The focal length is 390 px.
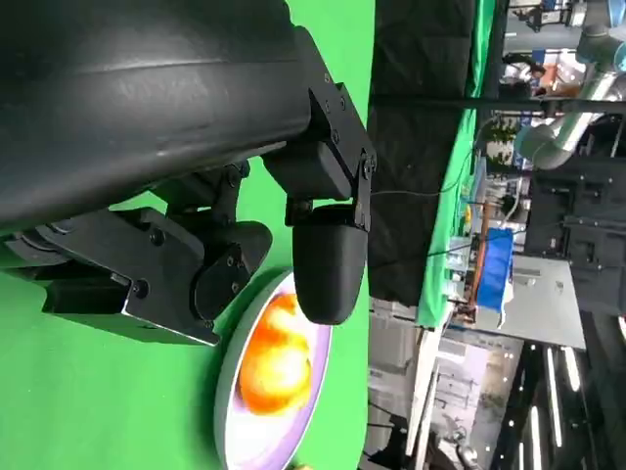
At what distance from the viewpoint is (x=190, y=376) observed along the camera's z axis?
0.840 ft

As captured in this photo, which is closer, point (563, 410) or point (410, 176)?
point (410, 176)

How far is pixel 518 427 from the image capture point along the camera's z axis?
573.5cm

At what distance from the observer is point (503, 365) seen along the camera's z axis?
6003 mm

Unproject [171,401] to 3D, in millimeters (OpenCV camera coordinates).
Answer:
(-93, 105, 242)

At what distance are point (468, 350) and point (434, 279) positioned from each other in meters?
5.830

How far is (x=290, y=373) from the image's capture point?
1.024 ft

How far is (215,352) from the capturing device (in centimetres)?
27.8

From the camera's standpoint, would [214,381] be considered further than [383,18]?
No

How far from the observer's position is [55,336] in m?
0.166

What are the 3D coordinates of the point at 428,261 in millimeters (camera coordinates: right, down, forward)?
(305, 70, 1064)

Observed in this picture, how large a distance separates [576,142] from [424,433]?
6.634ft

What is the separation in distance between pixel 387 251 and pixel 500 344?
5909 mm

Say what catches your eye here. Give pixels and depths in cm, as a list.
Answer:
- plate (227, 397): 26.1 cm

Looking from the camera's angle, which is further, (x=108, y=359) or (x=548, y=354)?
(x=548, y=354)

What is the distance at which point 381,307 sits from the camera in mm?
1248

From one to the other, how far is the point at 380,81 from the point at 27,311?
80.9cm

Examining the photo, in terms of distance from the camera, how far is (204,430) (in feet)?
0.919
